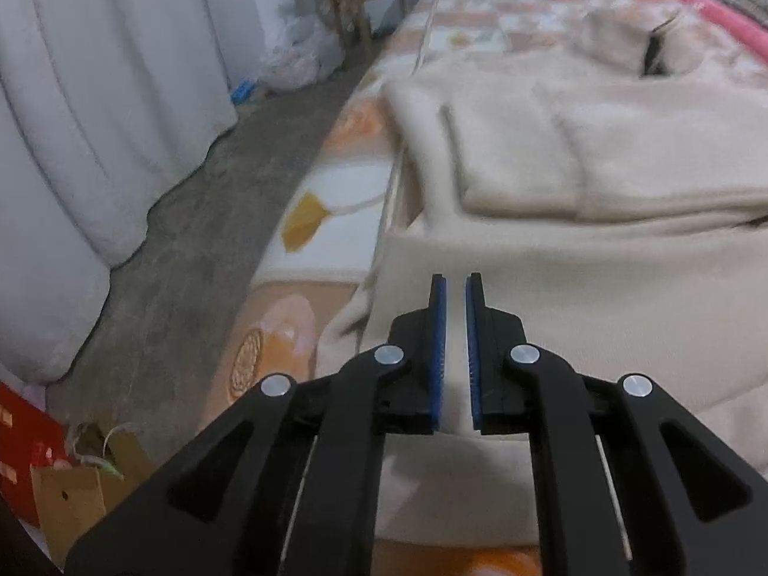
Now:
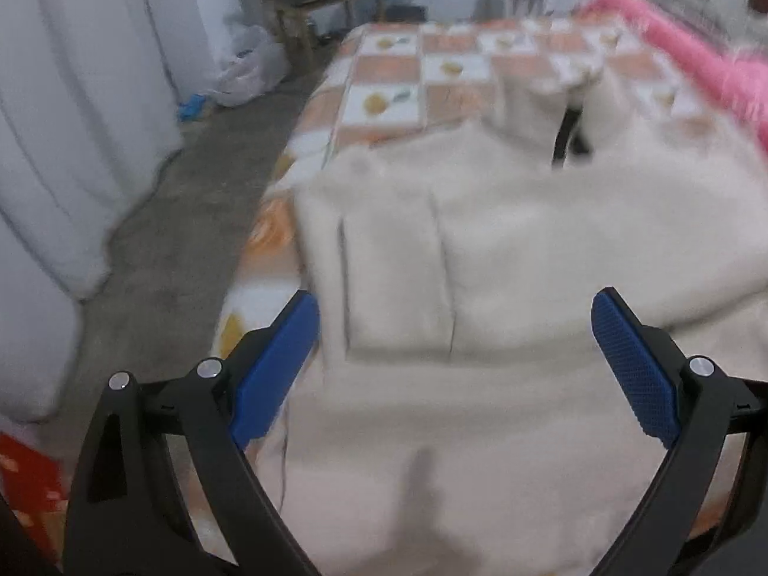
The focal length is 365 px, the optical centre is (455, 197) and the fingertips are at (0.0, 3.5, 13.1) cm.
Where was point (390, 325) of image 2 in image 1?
[511, 177]
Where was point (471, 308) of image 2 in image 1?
[598, 168]
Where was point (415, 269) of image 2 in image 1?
[531, 138]
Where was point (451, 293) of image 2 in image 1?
[574, 155]
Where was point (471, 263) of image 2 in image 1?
[592, 134]
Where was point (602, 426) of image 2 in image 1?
[741, 293]
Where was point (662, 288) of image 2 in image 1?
[763, 176]
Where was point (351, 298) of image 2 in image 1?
[463, 158]
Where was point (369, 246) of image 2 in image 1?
[479, 118]
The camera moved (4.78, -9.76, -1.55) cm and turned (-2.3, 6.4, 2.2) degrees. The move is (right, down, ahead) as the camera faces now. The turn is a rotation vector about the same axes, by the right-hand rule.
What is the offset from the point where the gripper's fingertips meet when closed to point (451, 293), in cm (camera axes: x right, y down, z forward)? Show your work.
In image 1: (574, 155)
Lens distortion: small
With the camera's turn undone = (574, 155) rotated by (2.3, -6.4, -2.2) degrees = (529, 138)
Disparity in y = 138 - 293 = -155 px
Pixels from centre = 138 - 197 = -59 px
Depth = (focal length * move down - pixels from centre * move ahead) / disparity = (365 * (-9.76) - (-59) * (-1.55)) / (-155) = (-3562.4 - 91.45) / (-155) = -3653.85 / (-155) = 23.6 cm
Right of the camera = (x - centre x) * depth / focal length = (451 - 455) * 23.6 / 365 = -0.3 cm
Down from the camera = (y - centre y) * depth / focal length = (293 - 197) * 23.6 / 365 = 6.2 cm
Offset = (right, down, depth) - fingertips = (-0.3, 6.2, 23.6) - (0.0, 3.5, 13.1) = (-0.3, 2.7, 10.5) cm
Would the fingertips close on that exact spot? no
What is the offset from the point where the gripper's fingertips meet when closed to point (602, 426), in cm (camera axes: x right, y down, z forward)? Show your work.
In image 1: (741, 293)
Lens distortion: too large to triangulate
Depth ≈ 17.4 cm
Right of the camera ≈ 8.9 cm
Down from the camera ≈ 13.8 cm
Offset = (right, down, depth) - fingertips = (8.9, 13.8, 17.4) - (0.0, 3.5, 13.1) = (8.9, 10.3, 4.3) cm
Would the fingertips close on that exact spot? no
